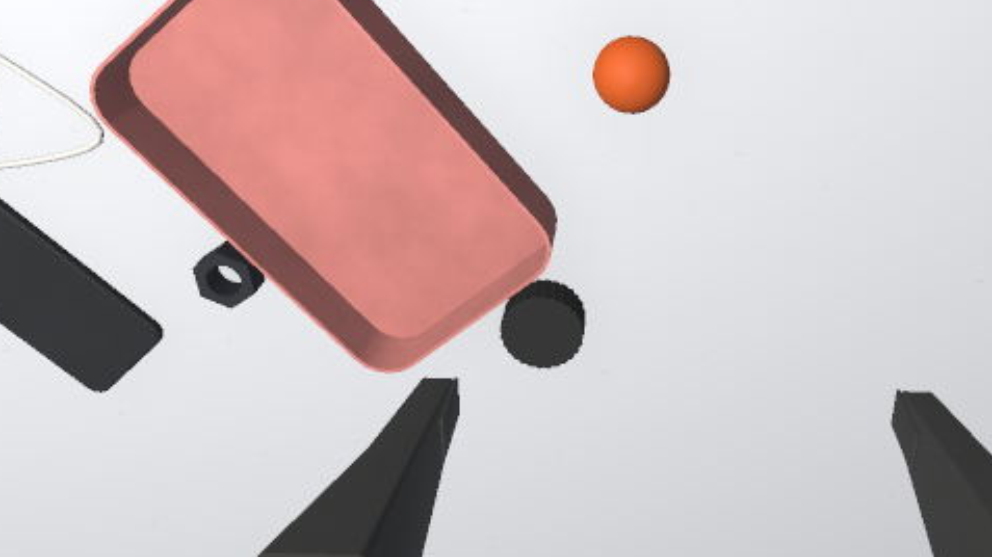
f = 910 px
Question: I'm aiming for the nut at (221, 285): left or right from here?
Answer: Left.

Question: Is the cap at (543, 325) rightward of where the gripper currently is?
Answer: No.

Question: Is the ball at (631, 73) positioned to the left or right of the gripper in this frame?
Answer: Left.

